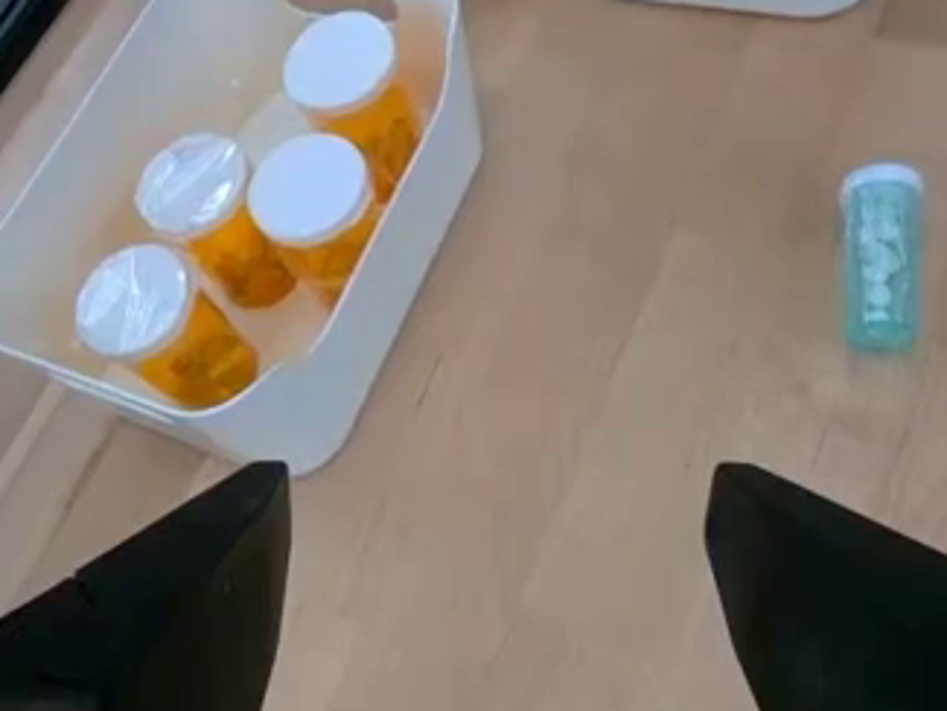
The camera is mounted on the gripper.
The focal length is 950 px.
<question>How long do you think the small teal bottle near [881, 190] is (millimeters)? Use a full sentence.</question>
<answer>Physically, the small teal bottle near [881, 190] is about 67 mm in length.</answer>
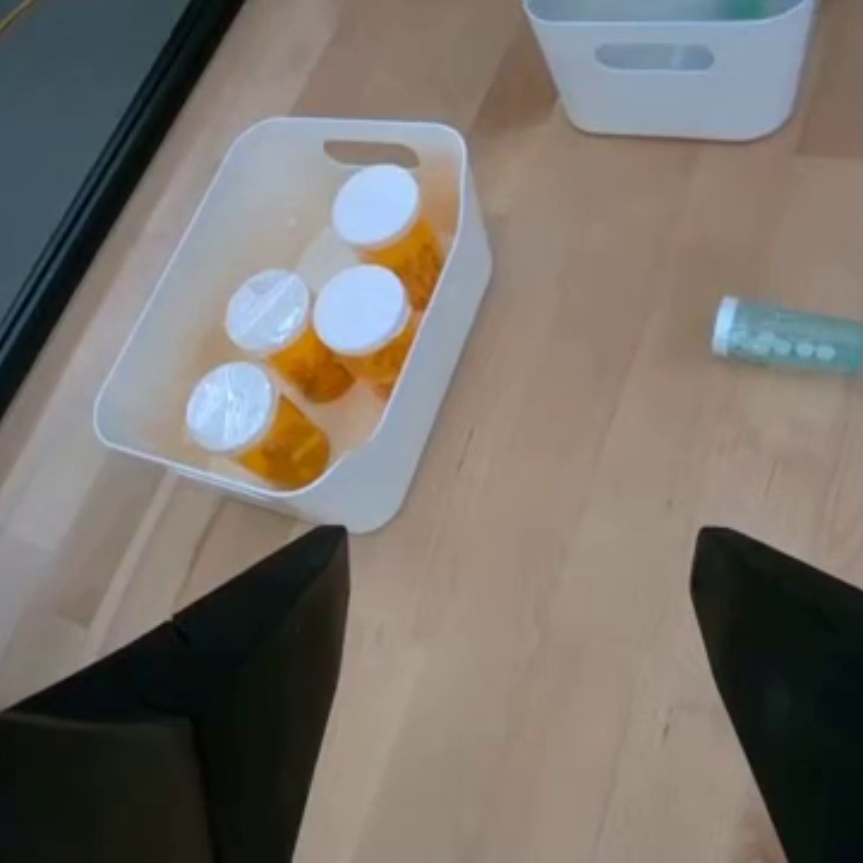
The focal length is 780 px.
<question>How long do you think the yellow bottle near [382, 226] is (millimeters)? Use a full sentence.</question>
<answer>Physically, the yellow bottle near [382, 226] is about 63 mm in length.</answer>
